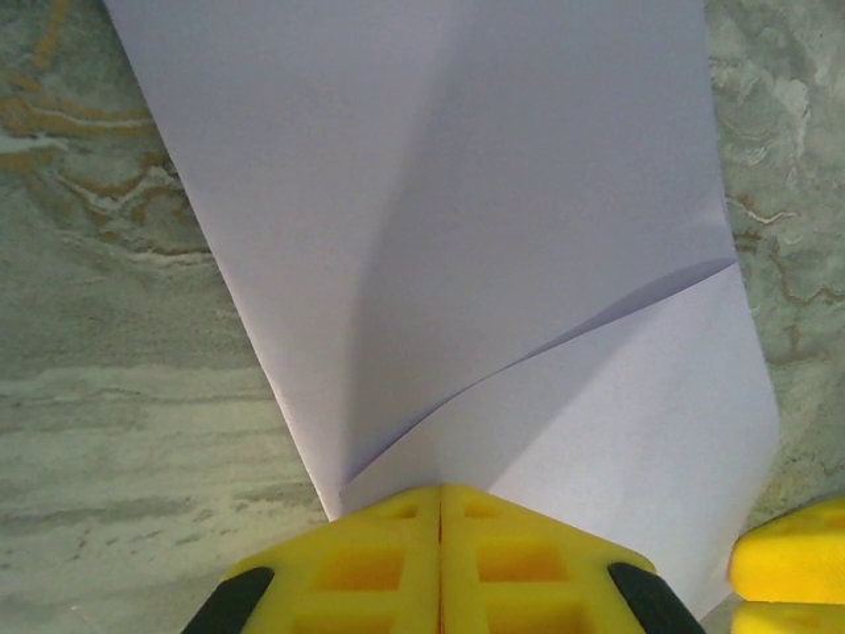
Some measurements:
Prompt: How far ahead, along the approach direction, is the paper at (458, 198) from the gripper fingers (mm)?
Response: 15

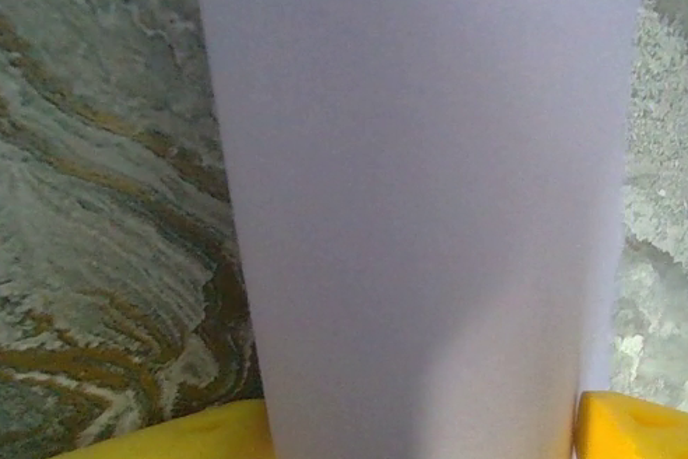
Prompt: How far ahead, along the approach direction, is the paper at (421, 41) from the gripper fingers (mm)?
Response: 5

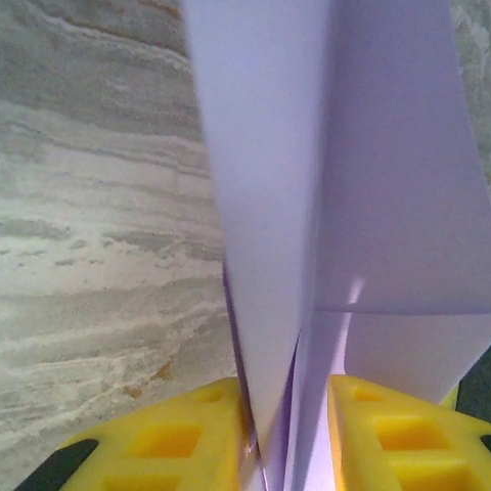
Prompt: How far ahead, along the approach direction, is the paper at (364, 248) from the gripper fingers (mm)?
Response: 19

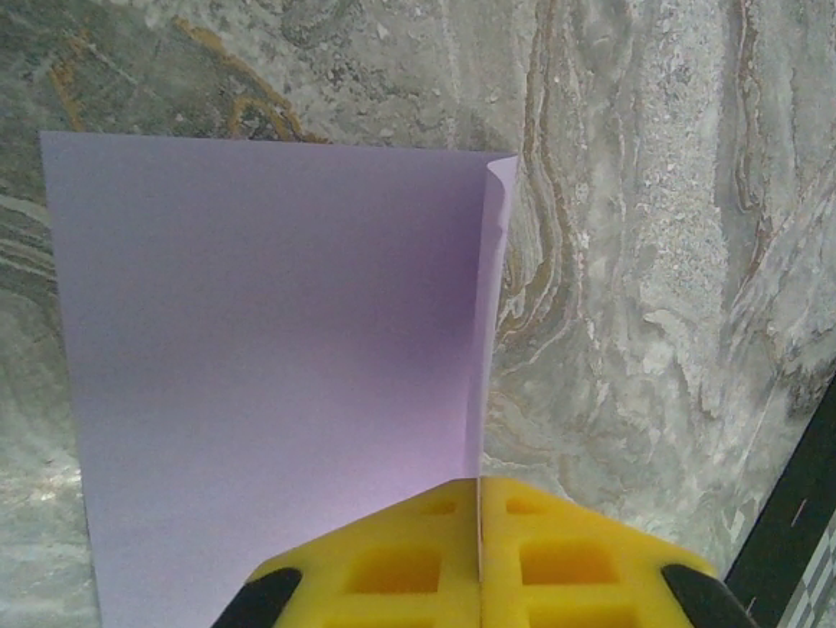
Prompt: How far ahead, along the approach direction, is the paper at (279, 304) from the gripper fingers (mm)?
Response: 29

